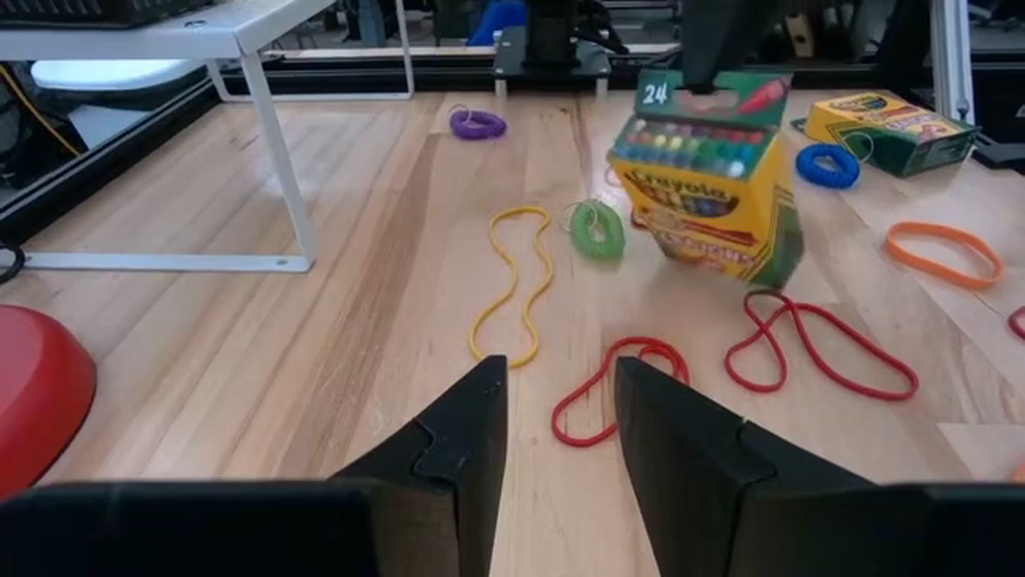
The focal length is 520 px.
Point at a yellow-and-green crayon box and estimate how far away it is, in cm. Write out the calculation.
Location: (695, 154)
Edge pixels: (622, 179), (788, 179)
Apparent span = 788 - 622 = 166 px
Actual span: about 7.3 cm
Depth = focal length * actual span / apparent span = 520 * 7.3 / 166 = 22.9 cm
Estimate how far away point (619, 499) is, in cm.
20.0
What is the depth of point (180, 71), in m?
1.473
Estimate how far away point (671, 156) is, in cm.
22.7
